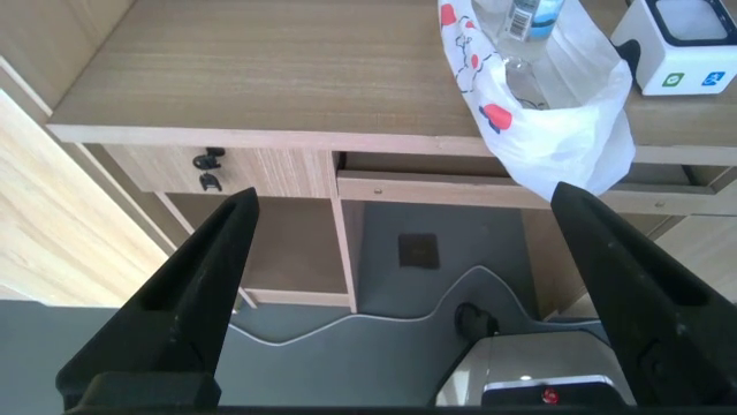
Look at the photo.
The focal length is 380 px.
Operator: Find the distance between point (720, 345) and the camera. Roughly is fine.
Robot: 7 centimeters
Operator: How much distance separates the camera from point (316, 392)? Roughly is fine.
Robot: 93 centimeters
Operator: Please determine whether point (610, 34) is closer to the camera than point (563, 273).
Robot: yes
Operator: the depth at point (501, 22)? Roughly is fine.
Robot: 47 centimeters
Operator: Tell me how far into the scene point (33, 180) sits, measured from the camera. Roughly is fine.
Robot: 52 centimeters
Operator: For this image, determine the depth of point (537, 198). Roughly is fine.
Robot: 52 centimeters
